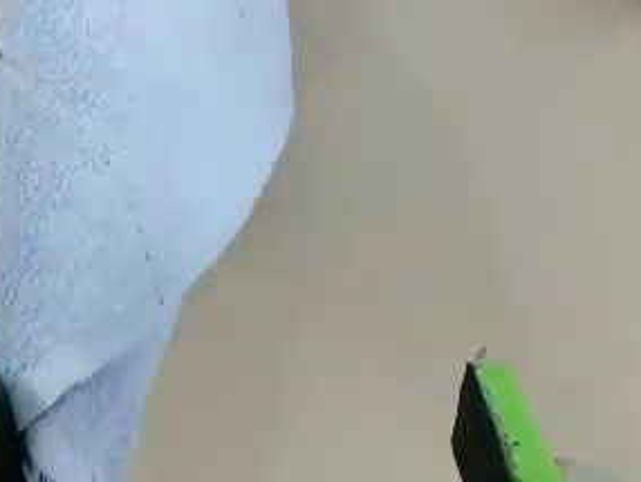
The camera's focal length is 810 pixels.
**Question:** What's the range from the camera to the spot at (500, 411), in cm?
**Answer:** 13.0 cm

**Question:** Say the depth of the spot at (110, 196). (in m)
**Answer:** 0.164 m

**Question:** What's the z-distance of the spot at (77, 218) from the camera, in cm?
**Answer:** 15.9 cm

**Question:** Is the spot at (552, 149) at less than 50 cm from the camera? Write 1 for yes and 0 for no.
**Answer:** 1

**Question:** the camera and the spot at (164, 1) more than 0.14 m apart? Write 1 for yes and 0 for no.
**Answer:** 1

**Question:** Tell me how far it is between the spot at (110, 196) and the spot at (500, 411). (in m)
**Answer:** 0.089 m

